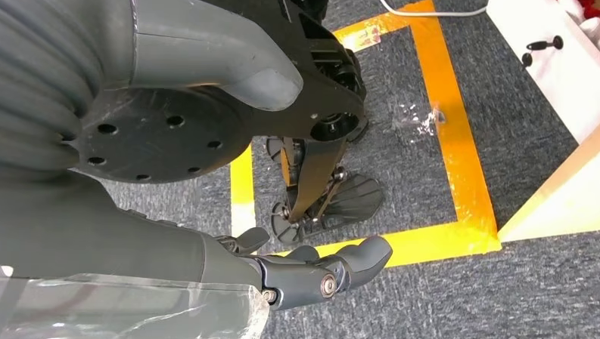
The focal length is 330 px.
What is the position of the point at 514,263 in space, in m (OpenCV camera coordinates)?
(0.372, 0.163, 0.558)

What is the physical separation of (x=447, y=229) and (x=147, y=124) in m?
0.59

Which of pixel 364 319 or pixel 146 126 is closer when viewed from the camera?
pixel 146 126

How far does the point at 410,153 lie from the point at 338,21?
0.45 m

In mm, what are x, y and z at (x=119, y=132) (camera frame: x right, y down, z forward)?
(-91, -19, 165)

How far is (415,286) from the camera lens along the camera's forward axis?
1.984ft

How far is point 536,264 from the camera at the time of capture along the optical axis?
0.55 metres

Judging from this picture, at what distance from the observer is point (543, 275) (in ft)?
1.76

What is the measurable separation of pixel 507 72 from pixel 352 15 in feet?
1.38

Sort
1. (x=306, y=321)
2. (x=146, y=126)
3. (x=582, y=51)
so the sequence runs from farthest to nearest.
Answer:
(x=306, y=321) > (x=582, y=51) > (x=146, y=126)

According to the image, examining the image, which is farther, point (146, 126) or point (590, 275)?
point (590, 275)

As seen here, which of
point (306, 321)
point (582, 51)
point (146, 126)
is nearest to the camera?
point (146, 126)

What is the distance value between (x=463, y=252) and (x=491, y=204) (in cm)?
10.5

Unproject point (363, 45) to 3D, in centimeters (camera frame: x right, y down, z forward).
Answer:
(16.3, -31.9, 83.6)

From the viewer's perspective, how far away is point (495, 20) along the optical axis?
715mm

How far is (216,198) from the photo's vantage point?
863mm

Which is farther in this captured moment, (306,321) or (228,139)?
(306,321)

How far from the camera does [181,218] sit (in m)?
0.88

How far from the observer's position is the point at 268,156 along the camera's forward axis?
0.84 meters

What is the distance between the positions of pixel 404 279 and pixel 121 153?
572 millimetres

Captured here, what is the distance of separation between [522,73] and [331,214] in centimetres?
49.1

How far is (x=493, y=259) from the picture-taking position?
571mm

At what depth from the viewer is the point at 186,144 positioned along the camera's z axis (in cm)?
19.0
